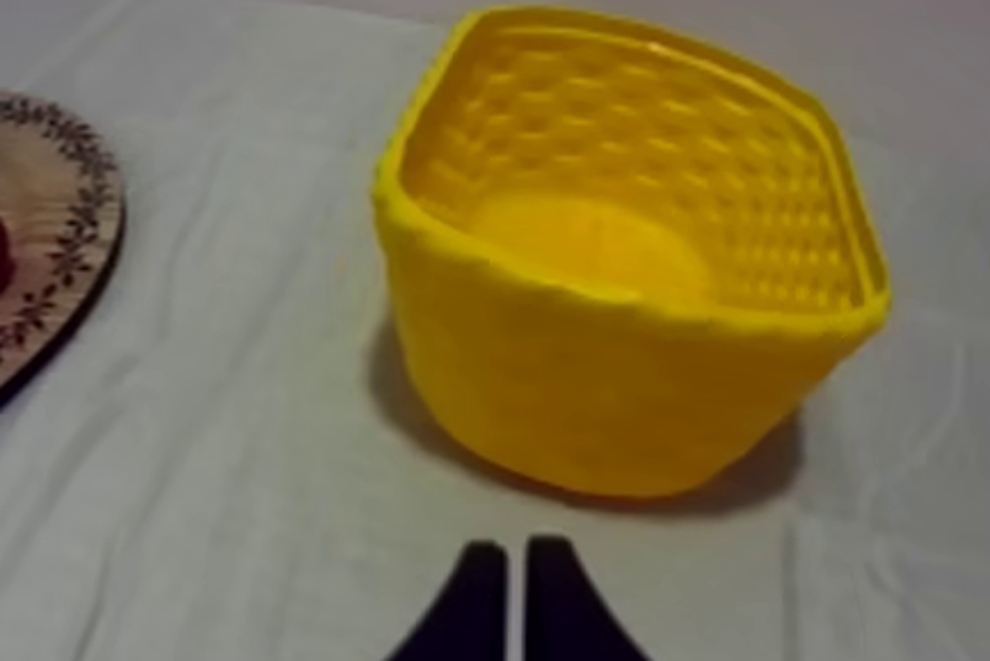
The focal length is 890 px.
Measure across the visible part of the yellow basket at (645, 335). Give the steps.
True span: about 16.1 cm
Opposite edges: (385, 157), (841, 360)
Apparent span = sqrt((841 - 385)^2 + (360 - 157)^2) = 499 px
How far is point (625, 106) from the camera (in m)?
0.425
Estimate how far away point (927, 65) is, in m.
0.574
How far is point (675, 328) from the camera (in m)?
0.253
